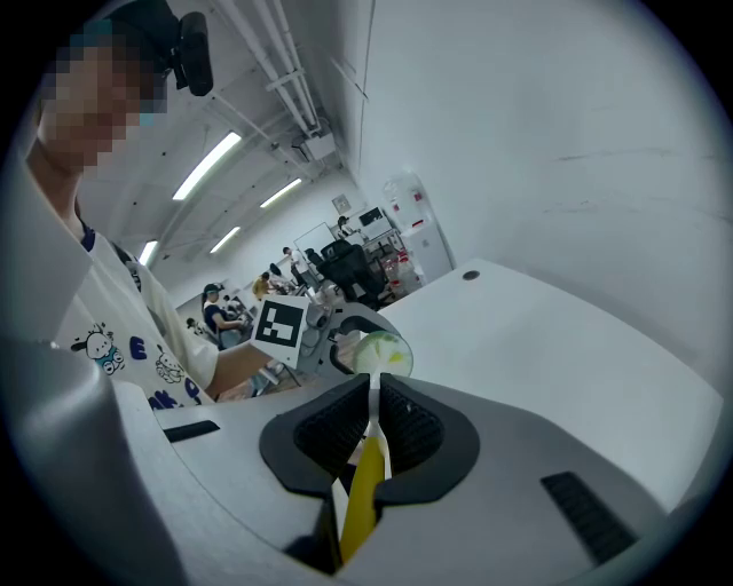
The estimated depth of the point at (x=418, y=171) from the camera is 1.16 m.
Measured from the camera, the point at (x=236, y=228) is 3.86 m away.
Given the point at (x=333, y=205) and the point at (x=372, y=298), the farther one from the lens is the point at (x=333, y=205).
